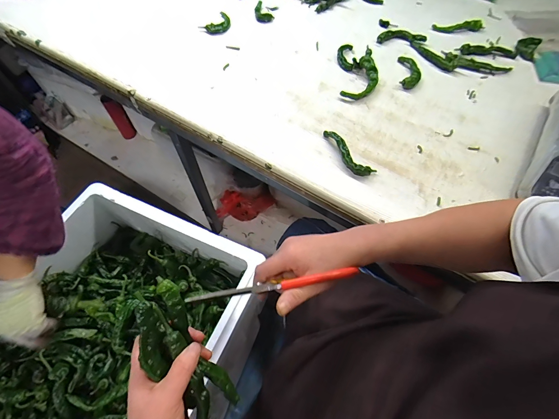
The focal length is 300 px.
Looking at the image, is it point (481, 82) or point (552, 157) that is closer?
point (552, 157)

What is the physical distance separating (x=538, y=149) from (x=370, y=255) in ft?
1.493

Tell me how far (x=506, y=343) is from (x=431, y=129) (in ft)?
1.889

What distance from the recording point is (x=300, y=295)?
0.333 metres

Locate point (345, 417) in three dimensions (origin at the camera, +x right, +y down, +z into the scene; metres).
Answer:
(0.069, 0.220, 0.317)

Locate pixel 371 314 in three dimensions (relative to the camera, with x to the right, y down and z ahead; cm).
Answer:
(15.3, 17.5, 49.9)

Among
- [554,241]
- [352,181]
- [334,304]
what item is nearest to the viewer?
[554,241]

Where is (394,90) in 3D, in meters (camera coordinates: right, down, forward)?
(0.284, -0.293, 0.738)

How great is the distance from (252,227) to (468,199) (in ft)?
2.677

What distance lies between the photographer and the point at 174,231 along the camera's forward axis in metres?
0.635

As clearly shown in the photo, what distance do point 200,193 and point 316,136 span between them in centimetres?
46.1

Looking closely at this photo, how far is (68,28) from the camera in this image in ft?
3.118

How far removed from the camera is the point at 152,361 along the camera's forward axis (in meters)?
0.299

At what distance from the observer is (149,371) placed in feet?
0.970

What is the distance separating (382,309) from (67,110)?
1.703m

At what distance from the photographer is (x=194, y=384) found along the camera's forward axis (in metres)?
0.313

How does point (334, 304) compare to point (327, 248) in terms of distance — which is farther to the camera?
point (334, 304)

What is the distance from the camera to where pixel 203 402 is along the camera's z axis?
12.40 inches

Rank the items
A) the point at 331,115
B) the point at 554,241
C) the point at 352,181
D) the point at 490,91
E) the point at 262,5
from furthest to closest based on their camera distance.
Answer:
the point at 262,5
the point at 490,91
the point at 331,115
the point at 352,181
the point at 554,241

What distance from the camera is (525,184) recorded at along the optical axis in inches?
21.35

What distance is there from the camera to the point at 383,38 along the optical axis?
0.822 meters

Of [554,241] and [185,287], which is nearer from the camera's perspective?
[554,241]

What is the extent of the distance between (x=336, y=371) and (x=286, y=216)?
842 millimetres
